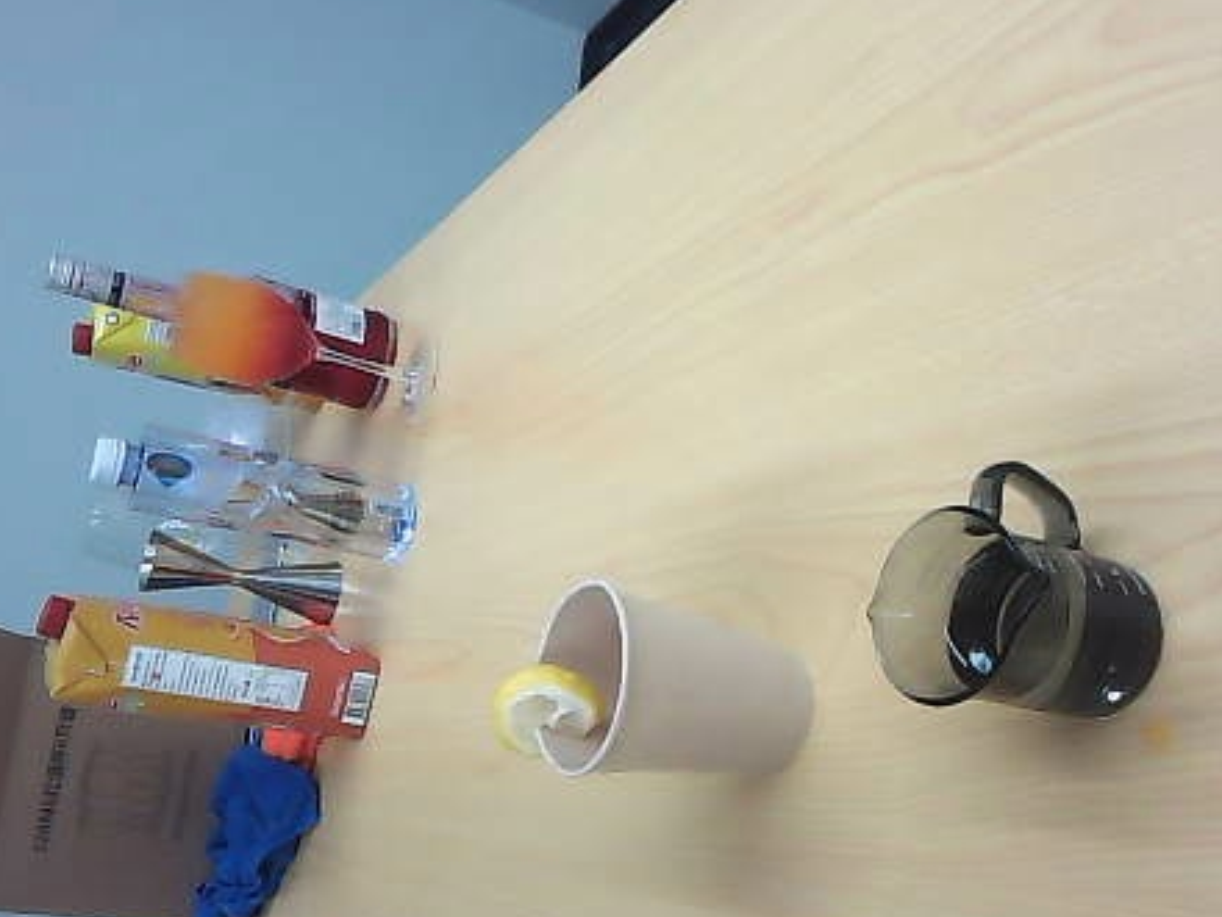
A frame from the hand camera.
How long is the lemon slice at (551, 698) in actual size (cm)? 4.2cm
how far away is the paper cup at (704, 698) from the lemon slice at (551, 698)
I need it in cm. 6.4cm
will need to grip the lemon slice at (551, 698), how wide is it
I need it in cm. 2.8cm
